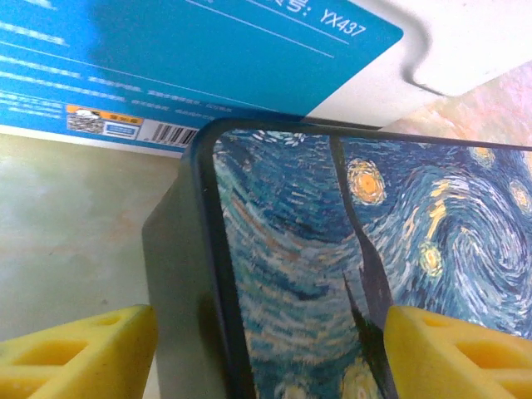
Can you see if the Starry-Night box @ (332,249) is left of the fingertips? No
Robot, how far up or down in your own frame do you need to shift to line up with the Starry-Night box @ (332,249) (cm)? up by 1.5
